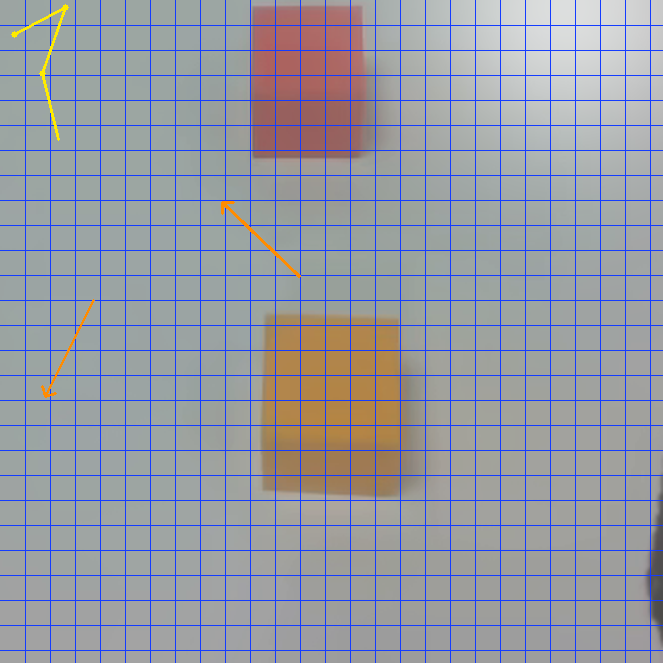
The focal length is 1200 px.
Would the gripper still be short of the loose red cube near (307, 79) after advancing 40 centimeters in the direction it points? No.
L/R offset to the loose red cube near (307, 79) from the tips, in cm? Lining my fingers up with the loose red cube near (307, 79) takes a sideways move of 4.4 centimeters right.
